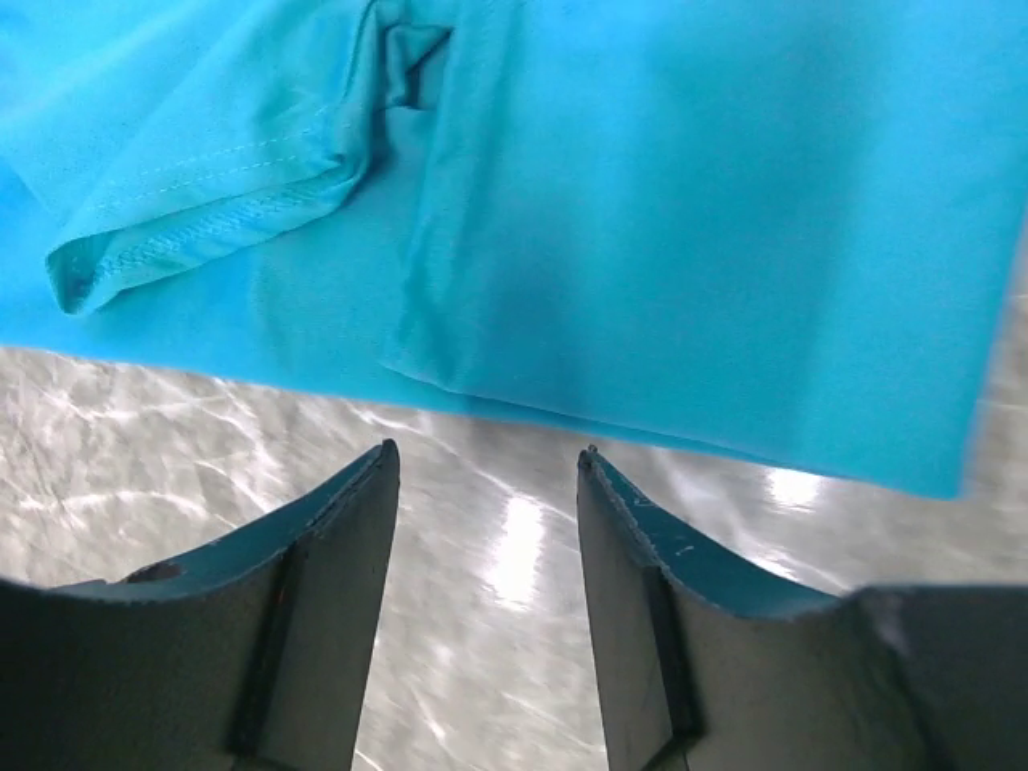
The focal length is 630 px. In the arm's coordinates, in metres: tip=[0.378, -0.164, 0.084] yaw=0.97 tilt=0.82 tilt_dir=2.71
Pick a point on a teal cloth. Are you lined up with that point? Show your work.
Teal cloth: pixel (697, 225)
Going straight down, the gripper lands at: (530, 427)
Gap right in the picture ≈ 0.052 m
Gap up in the picture ≈ 0.064 m
Picture right, in the arm's axes = (cos(yaw), sin(yaw)) = (cos(0.97), sin(0.97)) = (0.565, 0.825)
Picture up, in the arm's axes = (-sin(yaw), cos(yaw)) = (-0.825, 0.565)
Move = gap right × picture right + gap up × picture up = 0.052 × (0.565, 0.825) + 0.064 × (-0.825, 0.565) = (-0.023, 0.079) m
Target = tip + move = (0.378, -0.164) + (-0.023, 0.079) = (0.355, -0.085) m
Distance to move = √((-0.023)² + 0.079²) = 0.082 m
Lined up (within 0.02 m)? 0.082 ≥ 0.02, so no
